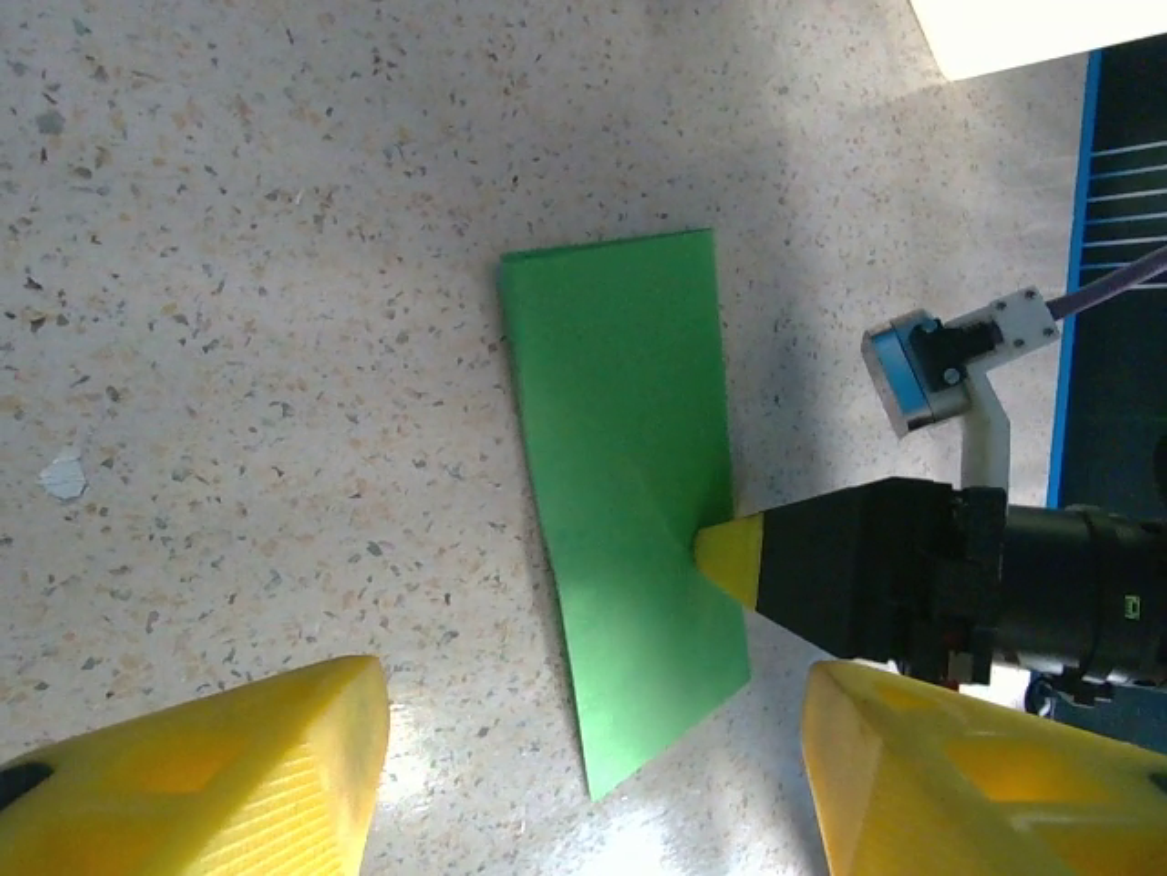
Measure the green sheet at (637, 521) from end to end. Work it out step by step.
True size ≈ 19.7 cm
Opposite edges: (604, 242), (664, 746)
Size in the image = √((664 − 604)² + (746 − 242)²) = 508 px
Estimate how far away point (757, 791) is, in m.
0.335
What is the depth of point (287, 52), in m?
0.166
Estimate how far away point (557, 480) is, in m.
0.234
